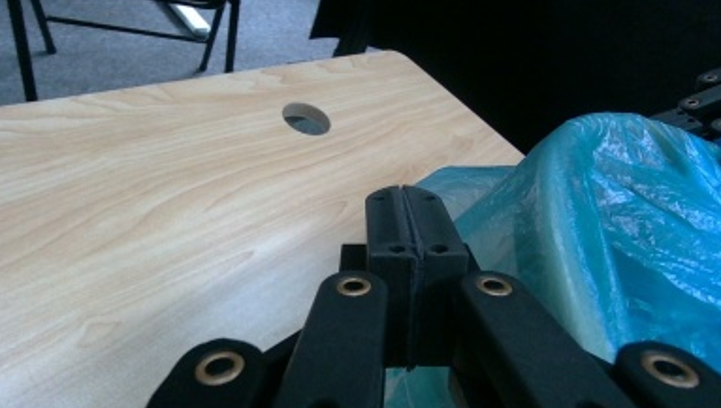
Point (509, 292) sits 3 in from the camera.
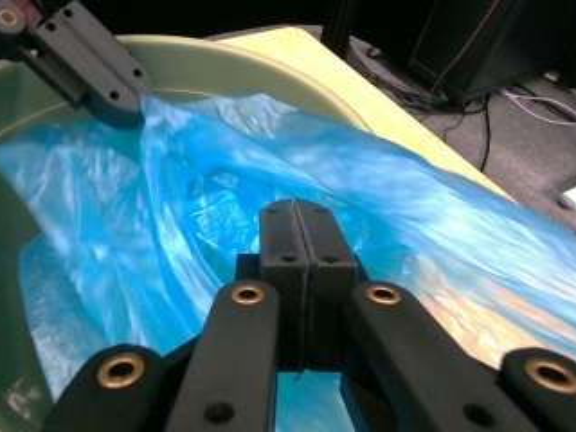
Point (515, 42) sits 60 in from the camera.
